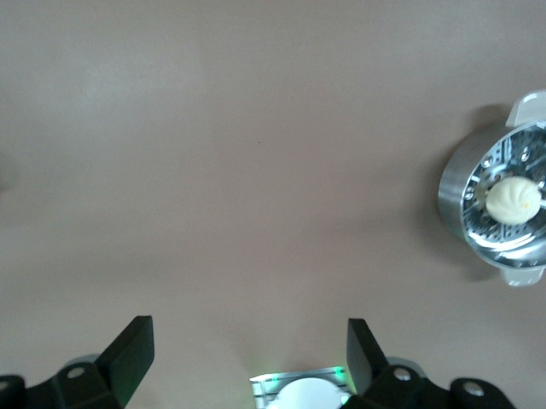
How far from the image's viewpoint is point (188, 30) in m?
0.496

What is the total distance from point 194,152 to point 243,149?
8.2cm

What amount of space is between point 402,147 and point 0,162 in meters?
0.676

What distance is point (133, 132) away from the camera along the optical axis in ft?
1.766

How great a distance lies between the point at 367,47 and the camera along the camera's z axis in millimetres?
504

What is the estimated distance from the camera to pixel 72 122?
53.3 cm

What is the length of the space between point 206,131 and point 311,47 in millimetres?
210

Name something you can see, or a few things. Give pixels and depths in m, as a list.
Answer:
- white bun [514, 199]: 0.537 m

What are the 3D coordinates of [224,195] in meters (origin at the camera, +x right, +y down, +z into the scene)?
(-0.087, -0.018, 0.570)

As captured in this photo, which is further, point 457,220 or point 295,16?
point 457,220

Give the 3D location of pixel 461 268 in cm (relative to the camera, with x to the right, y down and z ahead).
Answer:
(34.9, 11.8, 61.5)

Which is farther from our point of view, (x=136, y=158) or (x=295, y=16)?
(x=136, y=158)

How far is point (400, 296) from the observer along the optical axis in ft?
2.066

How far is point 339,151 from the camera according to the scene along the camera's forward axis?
549mm

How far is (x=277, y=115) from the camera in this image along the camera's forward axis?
53.2cm

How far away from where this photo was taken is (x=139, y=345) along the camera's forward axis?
13.5 cm

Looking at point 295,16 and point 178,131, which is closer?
point 295,16

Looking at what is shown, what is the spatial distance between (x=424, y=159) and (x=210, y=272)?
42.7cm
